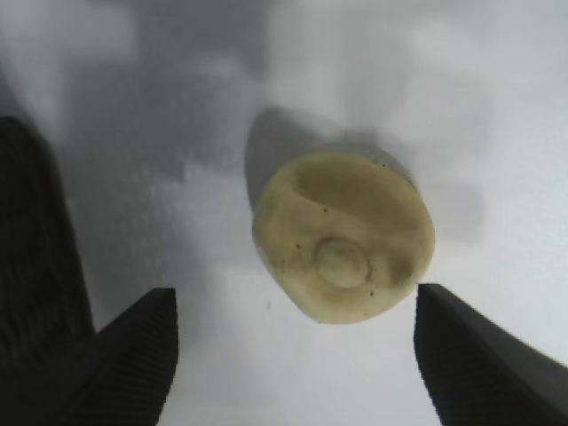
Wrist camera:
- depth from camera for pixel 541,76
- 5.9 inches.
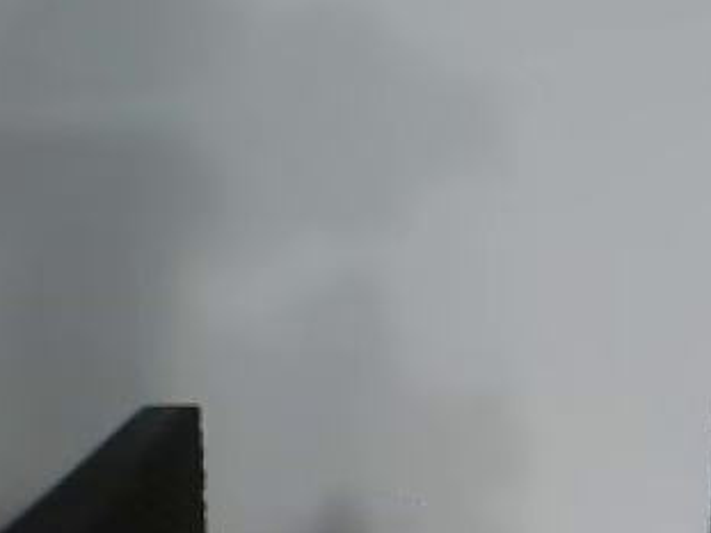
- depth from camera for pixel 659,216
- 12.3 inches.
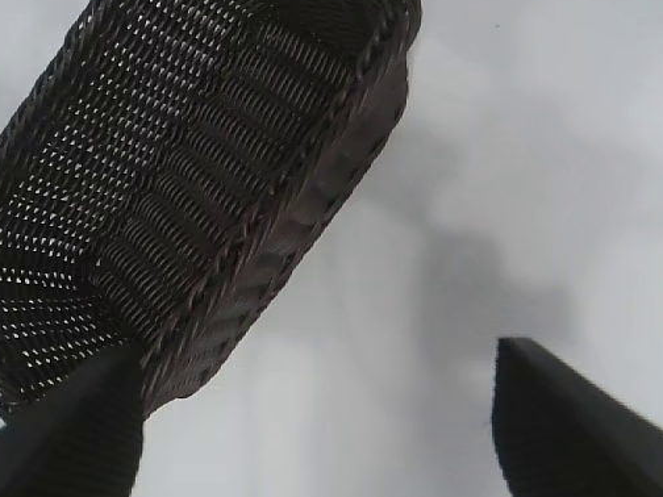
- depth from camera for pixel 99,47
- 14.2 inches.
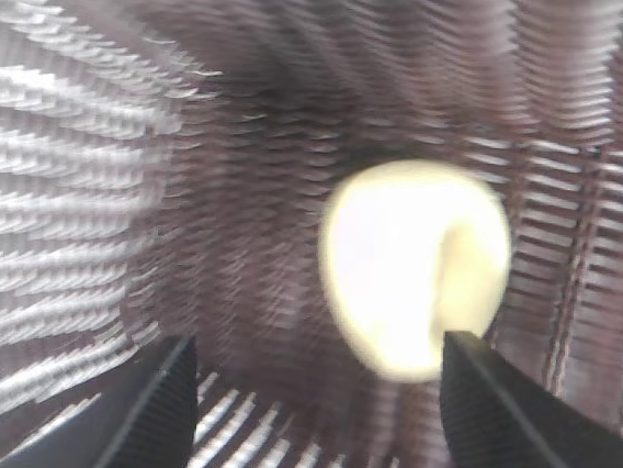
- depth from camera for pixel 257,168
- 8.2 inches.
